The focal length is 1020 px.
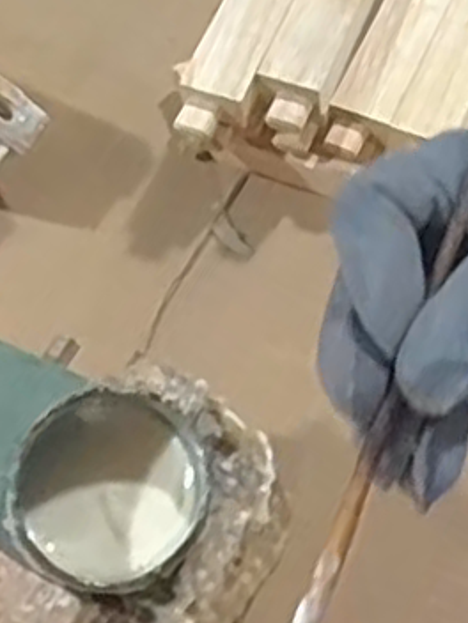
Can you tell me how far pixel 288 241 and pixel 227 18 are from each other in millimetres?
154

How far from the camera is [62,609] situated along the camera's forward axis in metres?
0.464

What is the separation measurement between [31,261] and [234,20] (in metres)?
0.212

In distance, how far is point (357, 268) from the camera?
0.835ft

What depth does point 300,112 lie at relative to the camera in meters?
0.638

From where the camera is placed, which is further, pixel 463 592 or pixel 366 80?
pixel 366 80

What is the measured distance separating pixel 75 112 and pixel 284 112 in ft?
0.639

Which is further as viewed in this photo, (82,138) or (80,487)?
(82,138)

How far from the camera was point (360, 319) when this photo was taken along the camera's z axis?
254mm

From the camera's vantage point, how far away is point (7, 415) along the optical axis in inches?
19.21

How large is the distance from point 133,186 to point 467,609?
0.349 meters

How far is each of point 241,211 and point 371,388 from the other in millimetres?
469

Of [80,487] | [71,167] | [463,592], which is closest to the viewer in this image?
[80,487]

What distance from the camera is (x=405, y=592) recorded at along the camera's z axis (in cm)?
59.4

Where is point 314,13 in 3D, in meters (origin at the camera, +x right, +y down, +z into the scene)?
(0.052, -0.196, 0.655)

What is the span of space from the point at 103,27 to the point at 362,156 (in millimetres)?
269

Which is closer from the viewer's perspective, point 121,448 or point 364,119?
point 121,448

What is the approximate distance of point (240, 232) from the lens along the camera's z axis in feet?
2.290

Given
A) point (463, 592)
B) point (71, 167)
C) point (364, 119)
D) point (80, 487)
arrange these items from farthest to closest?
point (71, 167)
point (364, 119)
point (463, 592)
point (80, 487)

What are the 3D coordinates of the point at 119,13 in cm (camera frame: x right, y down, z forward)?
(-9.2, -23.9, 81.3)

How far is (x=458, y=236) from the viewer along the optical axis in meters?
0.263

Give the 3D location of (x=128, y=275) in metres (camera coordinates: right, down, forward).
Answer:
(-0.068, -0.025, 0.687)

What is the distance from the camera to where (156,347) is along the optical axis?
676 millimetres
